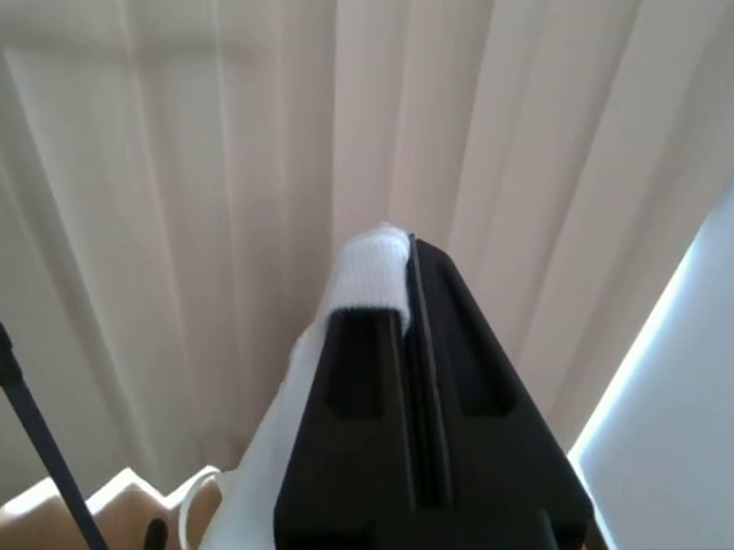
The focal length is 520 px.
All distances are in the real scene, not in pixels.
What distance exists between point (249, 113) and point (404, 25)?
231 mm

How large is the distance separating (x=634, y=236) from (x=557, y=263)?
0.132 metres

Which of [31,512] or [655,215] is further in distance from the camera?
[31,512]

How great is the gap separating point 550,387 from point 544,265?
14.63 inches

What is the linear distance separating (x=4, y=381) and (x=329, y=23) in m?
0.562

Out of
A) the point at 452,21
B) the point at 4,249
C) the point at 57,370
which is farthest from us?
the point at 57,370

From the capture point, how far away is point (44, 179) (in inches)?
27.76

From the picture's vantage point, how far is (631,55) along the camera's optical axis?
68.8 centimetres

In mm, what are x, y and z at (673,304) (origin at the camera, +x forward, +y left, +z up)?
(961, -558, -53)

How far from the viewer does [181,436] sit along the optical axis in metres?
1.180

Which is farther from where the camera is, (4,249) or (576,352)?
(576,352)

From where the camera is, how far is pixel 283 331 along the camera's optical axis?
100.2cm

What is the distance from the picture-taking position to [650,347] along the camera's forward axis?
1.025 metres

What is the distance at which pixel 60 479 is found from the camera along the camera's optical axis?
71.5 centimetres

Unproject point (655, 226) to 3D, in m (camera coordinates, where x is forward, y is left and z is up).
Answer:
(0.876, -0.478, 0.080)

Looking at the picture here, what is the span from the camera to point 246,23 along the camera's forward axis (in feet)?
2.077

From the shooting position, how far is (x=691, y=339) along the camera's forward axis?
921 millimetres

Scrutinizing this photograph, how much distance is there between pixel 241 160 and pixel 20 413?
0.426 meters

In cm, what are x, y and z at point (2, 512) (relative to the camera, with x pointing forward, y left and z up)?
(120.9, 86.0, -55.9)

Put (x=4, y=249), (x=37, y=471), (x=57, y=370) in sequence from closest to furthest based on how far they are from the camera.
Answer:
1. (x=4, y=249)
2. (x=57, y=370)
3. (x=37, y=471)

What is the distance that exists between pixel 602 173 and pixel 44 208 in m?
0.864

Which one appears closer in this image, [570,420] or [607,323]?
[607,323]

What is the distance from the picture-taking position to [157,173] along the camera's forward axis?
0.799 m
